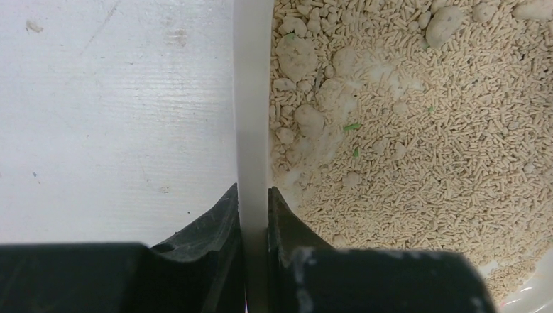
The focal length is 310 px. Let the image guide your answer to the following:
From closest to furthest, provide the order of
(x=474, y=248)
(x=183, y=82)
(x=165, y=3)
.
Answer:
(x=165, y=3) → (x=183, y=82) → (x=474, y=248)

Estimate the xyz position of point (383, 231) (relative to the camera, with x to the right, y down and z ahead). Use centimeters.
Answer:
(7.9, 5.6, 22.9)

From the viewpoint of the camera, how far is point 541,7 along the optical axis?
16.1 cm

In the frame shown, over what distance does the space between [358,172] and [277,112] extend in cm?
6.9

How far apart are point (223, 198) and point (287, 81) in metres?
0.082

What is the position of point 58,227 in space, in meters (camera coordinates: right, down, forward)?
(-0.165, 0.054, 0.226)

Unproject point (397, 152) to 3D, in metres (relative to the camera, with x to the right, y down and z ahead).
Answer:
(0.078, -0.003, 0.199)

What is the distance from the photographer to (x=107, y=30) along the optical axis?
0.540 ft

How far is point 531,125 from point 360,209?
11.8cm

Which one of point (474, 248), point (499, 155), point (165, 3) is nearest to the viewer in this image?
point (165, 3)

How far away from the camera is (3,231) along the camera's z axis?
0.225m

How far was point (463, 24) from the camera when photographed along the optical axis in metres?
0.166

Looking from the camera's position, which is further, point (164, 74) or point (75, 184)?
point (75, 184)

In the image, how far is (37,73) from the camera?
0.568 feet

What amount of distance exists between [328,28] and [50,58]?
0.157 meters

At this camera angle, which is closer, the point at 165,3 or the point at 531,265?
the point at 165,3

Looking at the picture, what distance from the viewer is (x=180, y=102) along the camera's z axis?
0.611 ft

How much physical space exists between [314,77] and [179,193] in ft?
0.404

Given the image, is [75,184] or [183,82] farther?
[75,184]

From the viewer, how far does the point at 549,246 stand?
0.251 m

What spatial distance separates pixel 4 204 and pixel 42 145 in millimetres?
64

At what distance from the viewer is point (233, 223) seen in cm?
9.6

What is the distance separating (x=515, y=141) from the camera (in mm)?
200
